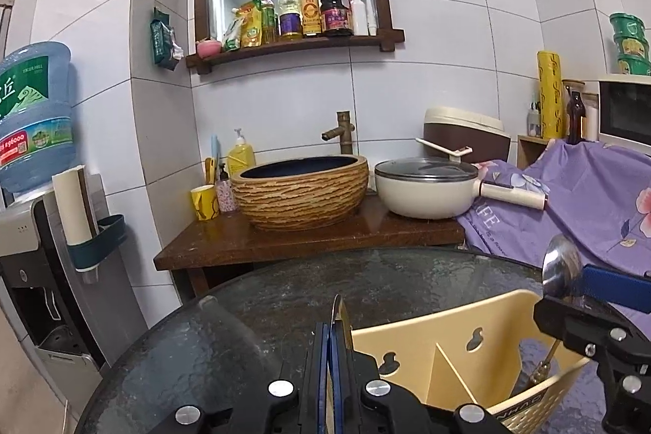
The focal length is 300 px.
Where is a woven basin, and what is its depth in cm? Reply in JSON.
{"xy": [307, 193], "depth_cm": 66.7}
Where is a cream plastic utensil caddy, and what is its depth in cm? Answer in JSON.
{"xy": [465, 358], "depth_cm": 17.3}
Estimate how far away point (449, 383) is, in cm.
15.1
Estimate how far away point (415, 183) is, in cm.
65.7
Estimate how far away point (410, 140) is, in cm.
102.6
